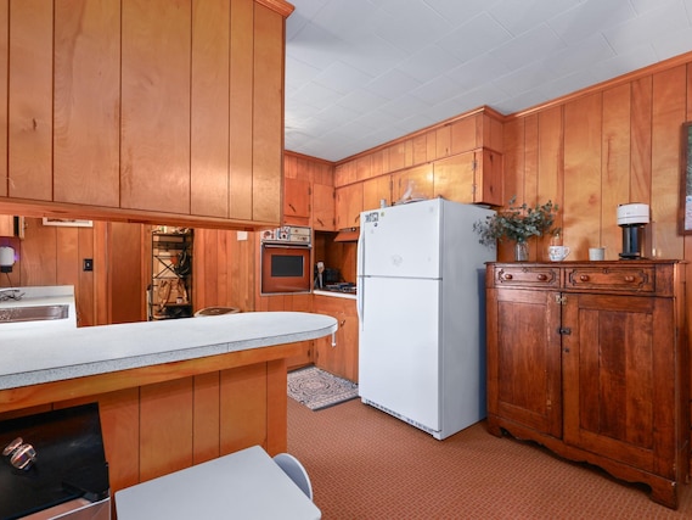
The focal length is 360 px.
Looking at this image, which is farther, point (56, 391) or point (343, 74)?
point (343, 74)

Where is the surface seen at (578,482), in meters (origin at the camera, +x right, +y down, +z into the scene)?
(1.29, 1.24, 1.97)

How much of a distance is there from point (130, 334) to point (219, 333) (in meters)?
0.29

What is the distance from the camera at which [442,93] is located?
2534 millimetres

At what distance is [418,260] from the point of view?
8.42 feet

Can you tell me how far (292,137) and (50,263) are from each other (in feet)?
7.73

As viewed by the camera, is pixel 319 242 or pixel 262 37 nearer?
pixel 262 37

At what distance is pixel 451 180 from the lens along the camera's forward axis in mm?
2987

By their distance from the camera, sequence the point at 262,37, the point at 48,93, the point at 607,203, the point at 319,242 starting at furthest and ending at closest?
1. the point at 319,242
2. the point at 607,203
3. the point at 262,37
4. the point at 48,93

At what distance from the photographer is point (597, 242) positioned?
243 centimetres

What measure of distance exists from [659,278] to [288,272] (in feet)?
10.1

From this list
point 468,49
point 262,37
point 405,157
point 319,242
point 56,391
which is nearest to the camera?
point 56,391

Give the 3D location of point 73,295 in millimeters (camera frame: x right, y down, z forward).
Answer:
(-2248, 292, 3041)

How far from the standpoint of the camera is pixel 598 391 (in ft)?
6.50

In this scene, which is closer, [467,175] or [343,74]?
[343,74]

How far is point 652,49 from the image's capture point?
199cm

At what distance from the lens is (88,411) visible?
0.98 metres

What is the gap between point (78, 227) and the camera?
10.6ft

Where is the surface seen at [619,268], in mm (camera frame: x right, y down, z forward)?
(1485, 47, 1915)

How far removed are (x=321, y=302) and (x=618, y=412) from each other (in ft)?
8.84

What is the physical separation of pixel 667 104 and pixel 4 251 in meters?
4.64

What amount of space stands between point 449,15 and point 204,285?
389cm

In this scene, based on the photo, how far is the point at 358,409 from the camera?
117 inches
